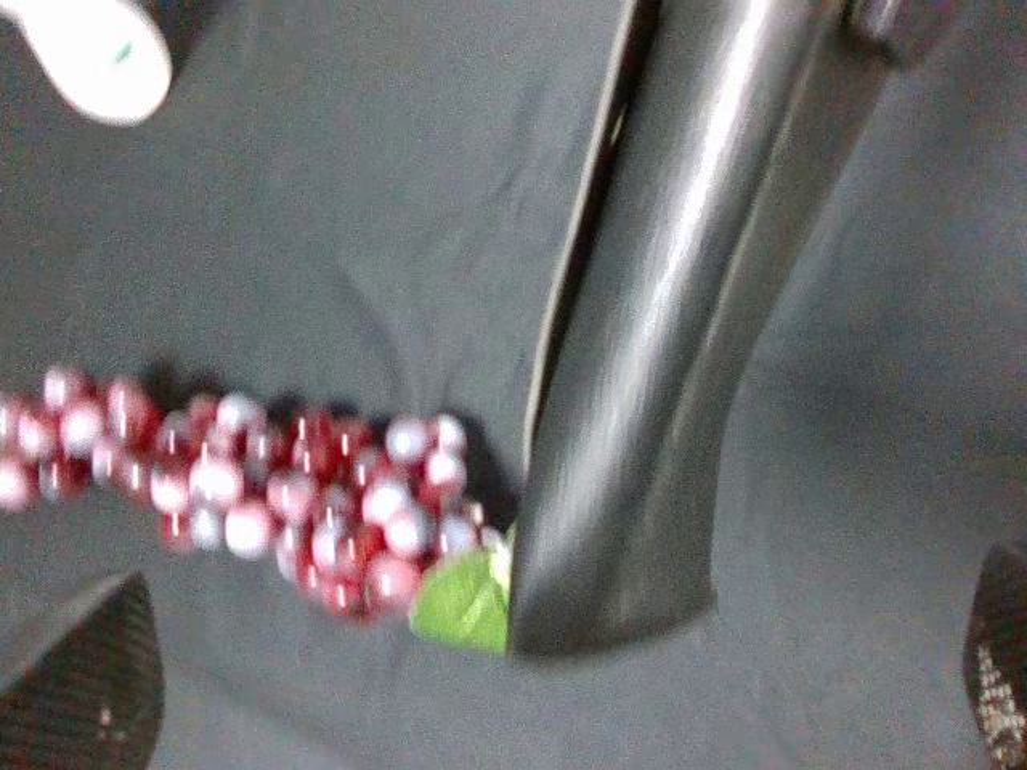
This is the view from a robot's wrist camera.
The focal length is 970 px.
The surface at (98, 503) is 0.0 cm above the table.
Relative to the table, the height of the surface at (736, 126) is 27.2 cm.
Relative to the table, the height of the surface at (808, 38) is 27.7 cm.
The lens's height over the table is 39.3 cm.
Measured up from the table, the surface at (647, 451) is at 24.5 cm.
